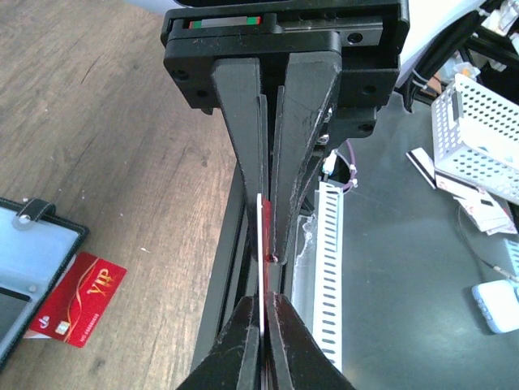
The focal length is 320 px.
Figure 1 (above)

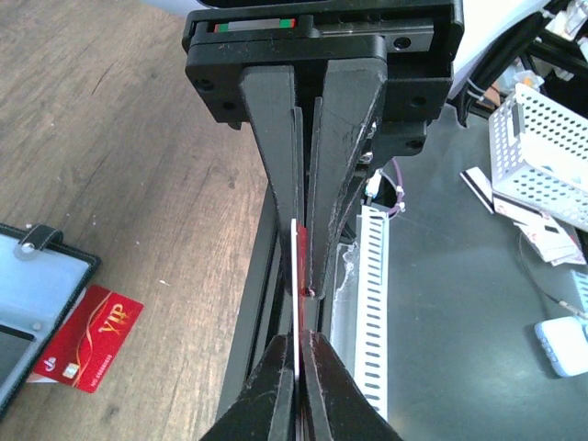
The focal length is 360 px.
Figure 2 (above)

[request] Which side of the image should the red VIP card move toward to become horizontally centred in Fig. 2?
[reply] right
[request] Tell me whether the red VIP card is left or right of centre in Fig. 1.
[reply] left
